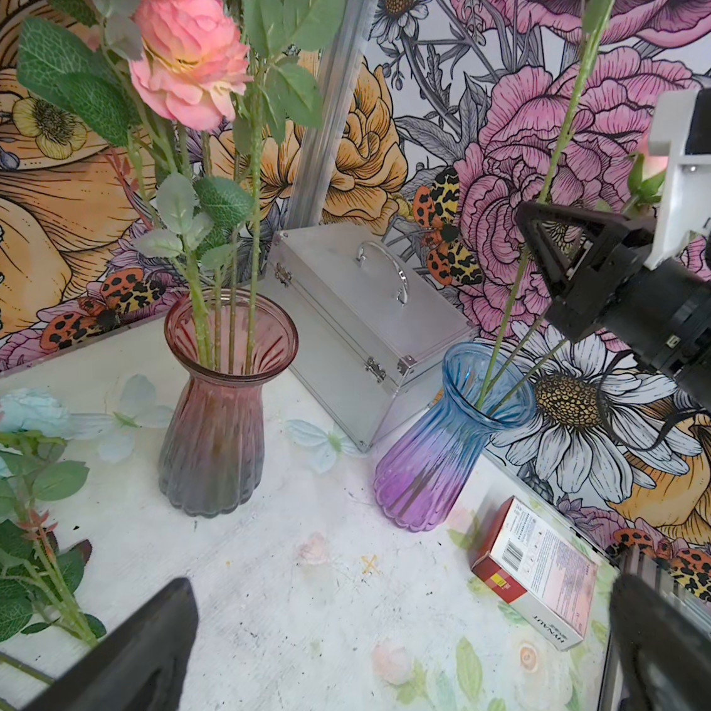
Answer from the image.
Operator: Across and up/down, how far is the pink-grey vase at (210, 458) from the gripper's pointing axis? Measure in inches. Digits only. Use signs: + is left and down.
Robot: [7.2, 6.3]
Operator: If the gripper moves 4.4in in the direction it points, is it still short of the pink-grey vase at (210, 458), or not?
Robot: yes
